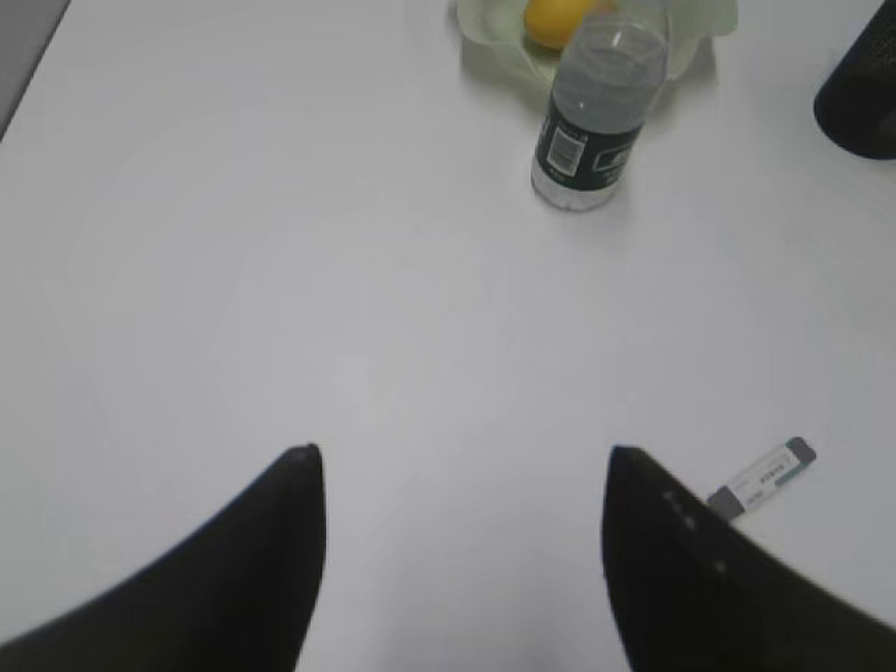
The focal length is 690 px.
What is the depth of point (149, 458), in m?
0.365
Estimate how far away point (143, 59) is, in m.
0.499
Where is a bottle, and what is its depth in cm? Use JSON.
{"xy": [611, 73], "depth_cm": 36.2}
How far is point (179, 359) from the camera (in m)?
0.393
